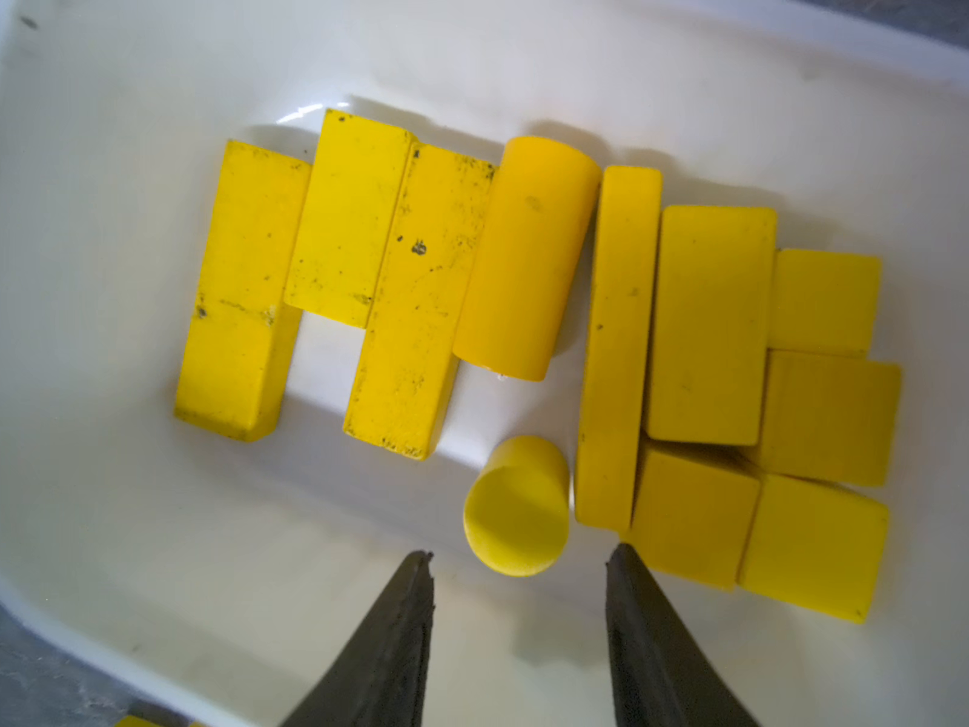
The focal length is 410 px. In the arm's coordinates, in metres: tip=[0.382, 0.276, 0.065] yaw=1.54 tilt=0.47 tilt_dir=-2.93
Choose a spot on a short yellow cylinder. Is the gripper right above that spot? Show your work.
Short yellow cylinder: at (517, 509)
Where the gripper would land: (524, 548)
Offset right in the picture ≈ -0.002 m
Offset up in the picture ≈ 0.009 m
Picture right, in the arm's axes = (cos(yaw), sin(yaw)) = (cos(1.54), sin(1.54)) = (0.031, 1.000)
Picture up, in the arm's axes = (-sin(yaw), cos(yaw)) = (-1.000, 0.031)
Move = offset right × picture right + offset up × picture up = -0.002 × (0.031, 1.000) + 0.009 × (-1.000, 0.031) = (-0.009, -0.002) m
New position = tip + move = (0.382, 0.276) + (-0.009, -0.002) = (0.373, 0.274) m
Length of the move = √((-0.009)² + (-0.002)²) = 0.009 m
Lined up (within 0.02 m)? 0.009 < 0.02, so yes
